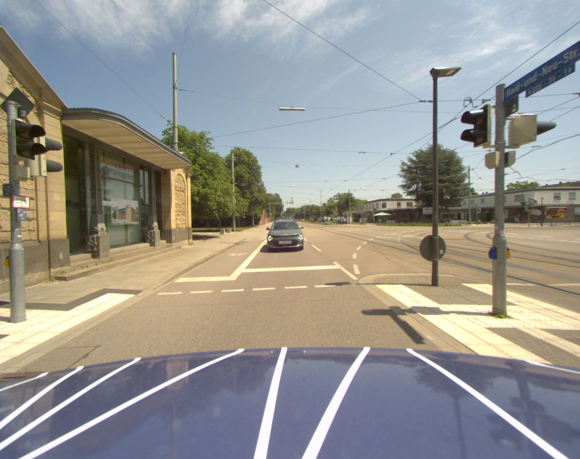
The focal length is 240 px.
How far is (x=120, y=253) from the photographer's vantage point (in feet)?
29.3

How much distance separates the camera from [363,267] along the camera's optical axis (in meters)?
7.74

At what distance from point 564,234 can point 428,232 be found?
9.23 m

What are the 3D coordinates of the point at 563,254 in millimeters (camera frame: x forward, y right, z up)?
(10015, 10872, -984)

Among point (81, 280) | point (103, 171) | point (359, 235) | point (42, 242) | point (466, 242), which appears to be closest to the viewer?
point (42, 242)

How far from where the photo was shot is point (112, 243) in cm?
913

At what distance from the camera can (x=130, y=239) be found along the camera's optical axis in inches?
414

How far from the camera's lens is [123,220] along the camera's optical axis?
31.2 feet

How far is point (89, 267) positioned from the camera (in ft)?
23.3

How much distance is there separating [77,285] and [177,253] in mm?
5516

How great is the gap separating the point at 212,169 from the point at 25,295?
15.5m

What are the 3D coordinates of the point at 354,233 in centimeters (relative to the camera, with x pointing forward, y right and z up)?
(2271, 591, -38)

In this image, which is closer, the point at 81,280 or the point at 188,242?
the point at 81,280

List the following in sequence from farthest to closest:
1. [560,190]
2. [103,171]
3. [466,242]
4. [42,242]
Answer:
[560,190] > [466,242] > [103,171] > [42,242]

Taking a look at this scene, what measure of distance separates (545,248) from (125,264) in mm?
18016

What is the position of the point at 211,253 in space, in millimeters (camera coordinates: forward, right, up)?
(12226, -3998, -1210)

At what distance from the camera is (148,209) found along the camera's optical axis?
12306 millimetres

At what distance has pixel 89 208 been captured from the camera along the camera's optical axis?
7.46 metres

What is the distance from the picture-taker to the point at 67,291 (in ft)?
18.5

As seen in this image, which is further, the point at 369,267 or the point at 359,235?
the point at 359,235

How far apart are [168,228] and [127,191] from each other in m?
2.92

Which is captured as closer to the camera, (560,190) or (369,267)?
(369,267)

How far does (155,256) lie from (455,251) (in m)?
13.2
